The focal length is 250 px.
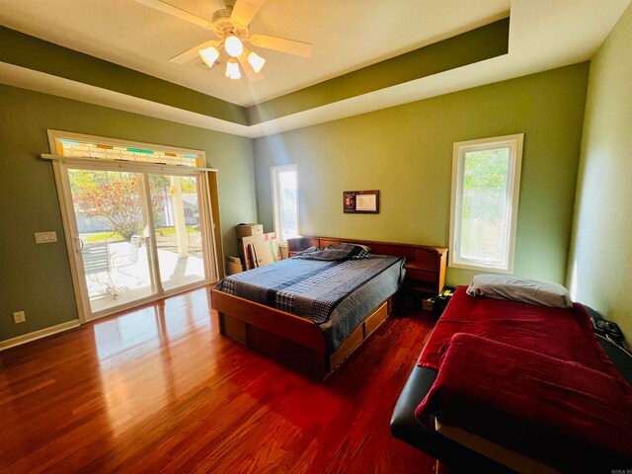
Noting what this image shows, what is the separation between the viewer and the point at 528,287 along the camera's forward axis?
1988 mm

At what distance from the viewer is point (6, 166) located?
2.51 metres

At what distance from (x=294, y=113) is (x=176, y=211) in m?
2.36

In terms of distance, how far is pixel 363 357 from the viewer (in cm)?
226

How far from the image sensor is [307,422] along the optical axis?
5.33ft

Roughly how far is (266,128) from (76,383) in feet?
12.7

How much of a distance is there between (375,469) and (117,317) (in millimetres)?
3347

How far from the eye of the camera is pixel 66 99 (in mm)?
2803

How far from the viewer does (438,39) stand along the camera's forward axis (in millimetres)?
2381

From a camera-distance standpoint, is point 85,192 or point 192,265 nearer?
point 85,192

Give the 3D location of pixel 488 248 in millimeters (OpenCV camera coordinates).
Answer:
(2030, 134, 2979)

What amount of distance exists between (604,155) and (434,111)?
1672 mm

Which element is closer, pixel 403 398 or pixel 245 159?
pixel 403 398

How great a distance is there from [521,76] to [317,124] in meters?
2.55

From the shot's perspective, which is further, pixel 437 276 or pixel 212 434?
pixel 437 276

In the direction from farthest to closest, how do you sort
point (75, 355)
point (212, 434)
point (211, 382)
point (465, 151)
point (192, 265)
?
1. point (192, 265)
2. point (465, 151)
3. point (75, 355)
4. point (211, 382)
5. point (212, 434)

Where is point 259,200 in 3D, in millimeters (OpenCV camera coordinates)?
(-1128, -716, 5023)

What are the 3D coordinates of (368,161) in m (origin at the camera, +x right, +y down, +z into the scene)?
(0.76, -1.09, 3.64)

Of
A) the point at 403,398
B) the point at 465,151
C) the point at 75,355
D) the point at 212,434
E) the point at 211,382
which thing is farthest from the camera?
the point at 465,151

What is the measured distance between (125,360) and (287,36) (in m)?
3.29

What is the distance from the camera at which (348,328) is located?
6.85 ft

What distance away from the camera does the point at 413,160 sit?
3.29 metres

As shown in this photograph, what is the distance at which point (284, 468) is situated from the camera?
52.8 inches
